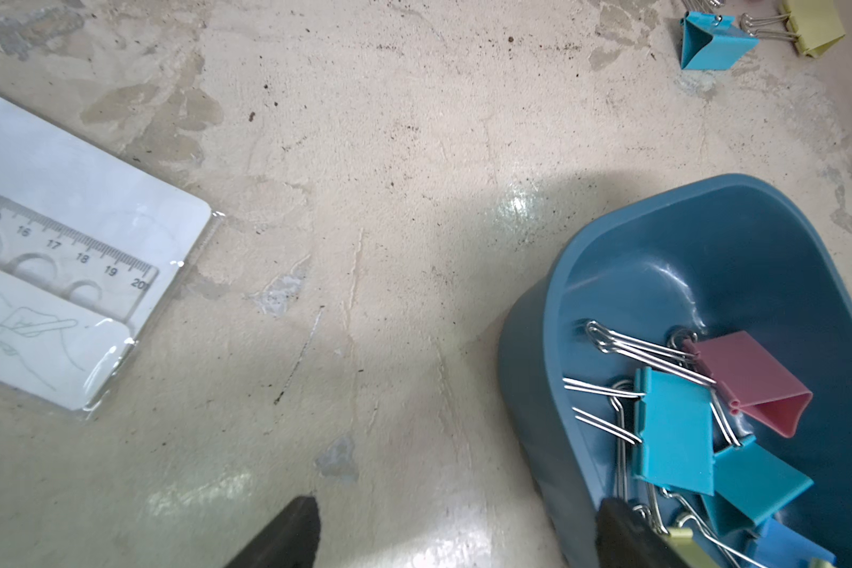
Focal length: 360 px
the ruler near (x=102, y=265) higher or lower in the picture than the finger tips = Higher.
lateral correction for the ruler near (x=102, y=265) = Left: 128 millimetres.
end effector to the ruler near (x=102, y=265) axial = 57 millimetres.
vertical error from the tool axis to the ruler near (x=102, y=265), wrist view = Up: 45 millimetres.
